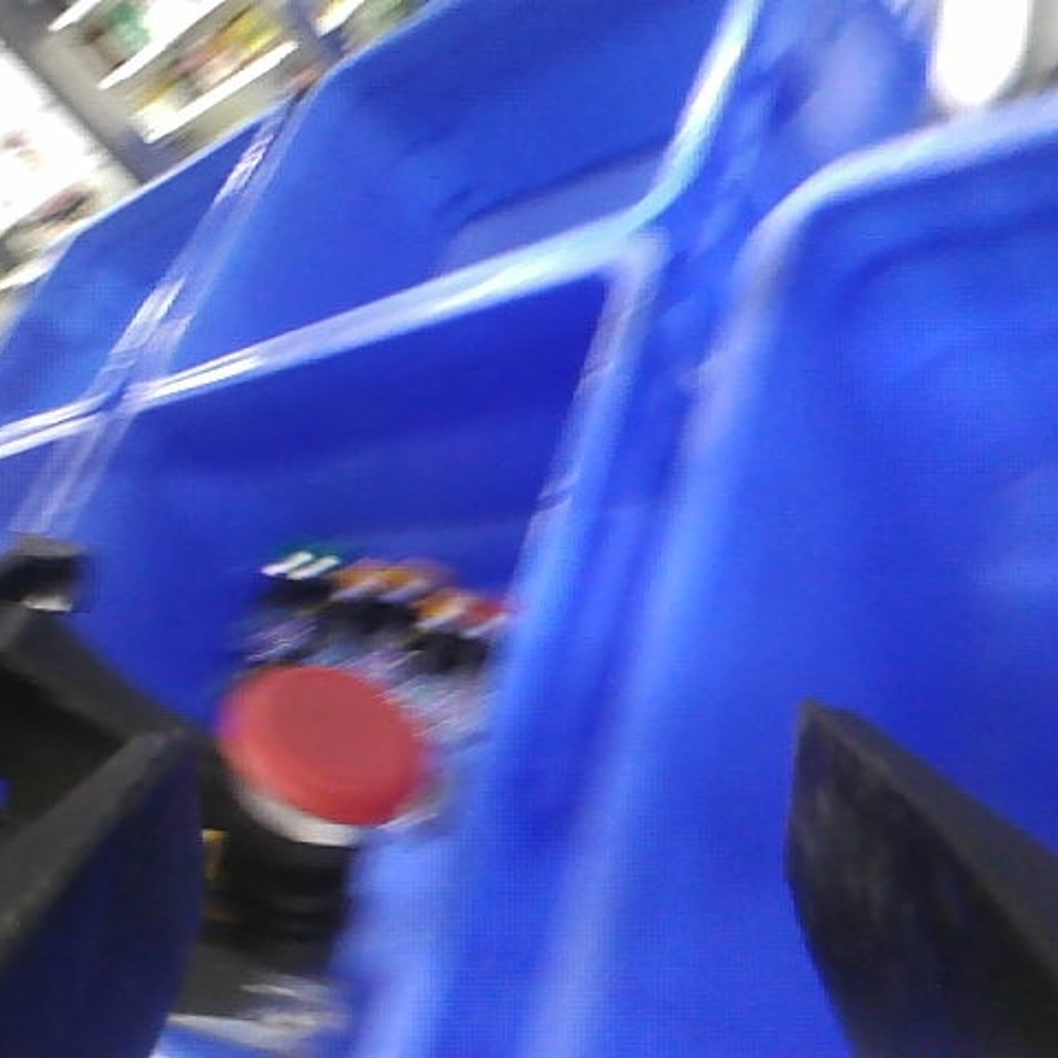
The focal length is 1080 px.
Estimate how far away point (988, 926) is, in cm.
7.7
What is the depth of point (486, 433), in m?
0.485
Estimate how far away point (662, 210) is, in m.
0.355
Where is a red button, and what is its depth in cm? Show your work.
Pixel: (327, 748)
Endpoints: (225, 701), (425, 784)
Span in the image = sqrt((425 - 225)**2 + (784 - 701)**2) = 217 px
Physical span ~ 3.7 cm
Depth = focal length * physical span / span in the image = 1080 * 3.7 / 217 = 18.4 cm
